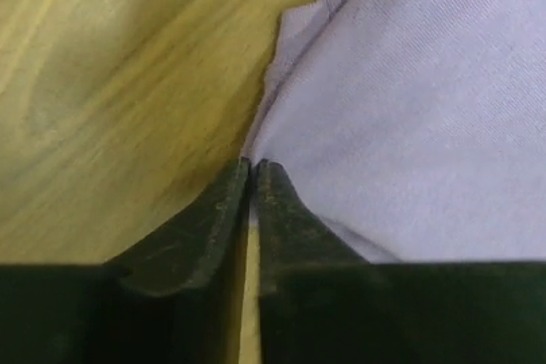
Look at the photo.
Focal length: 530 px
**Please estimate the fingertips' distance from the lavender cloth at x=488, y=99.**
8.1 cm

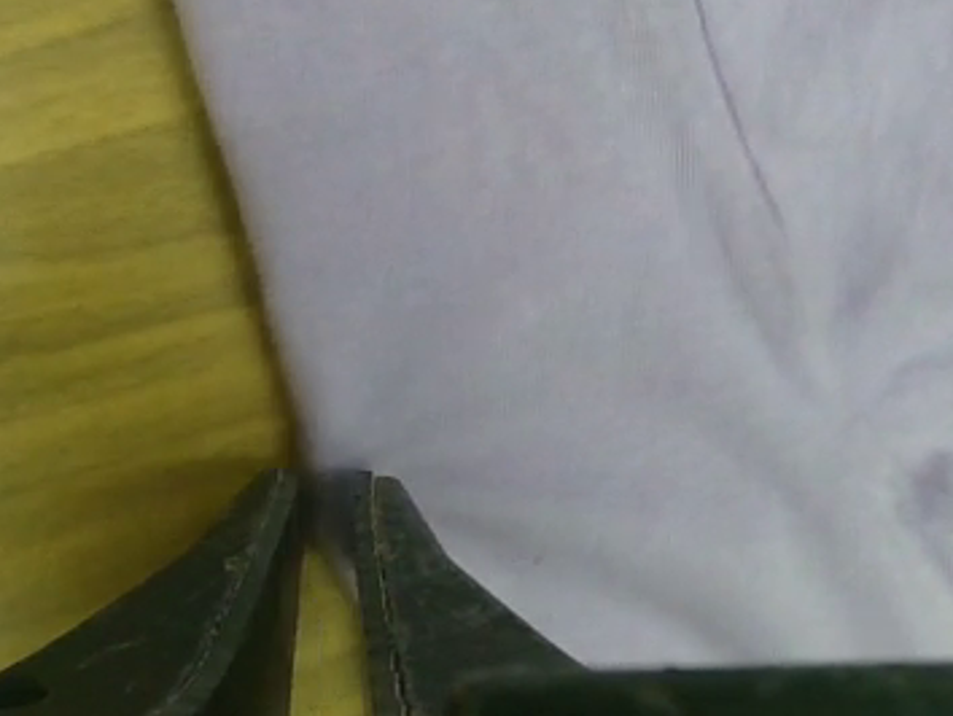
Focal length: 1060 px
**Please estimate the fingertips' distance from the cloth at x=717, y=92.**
8.0 cm

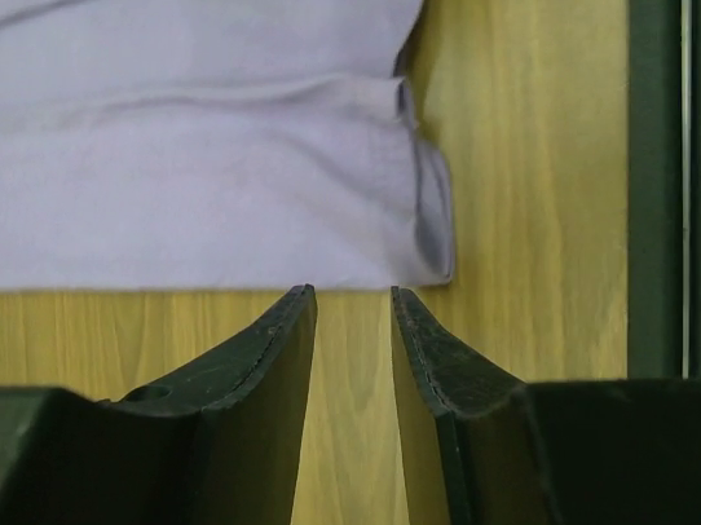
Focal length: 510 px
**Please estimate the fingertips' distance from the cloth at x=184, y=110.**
15.8 cm

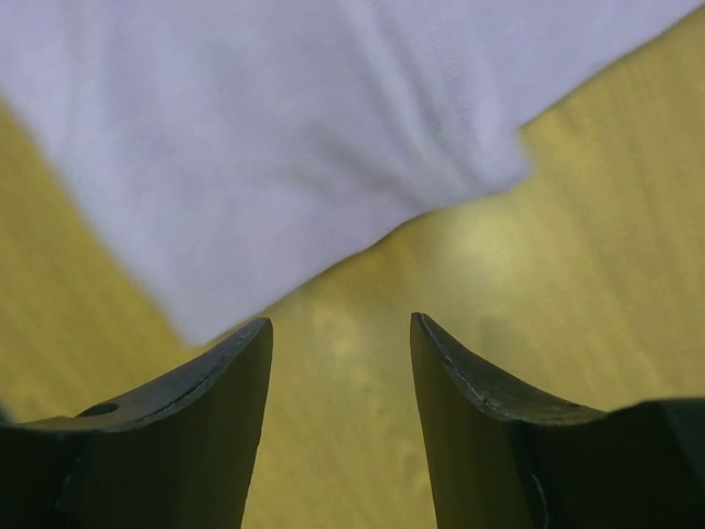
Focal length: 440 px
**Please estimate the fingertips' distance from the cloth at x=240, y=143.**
9.1 cm

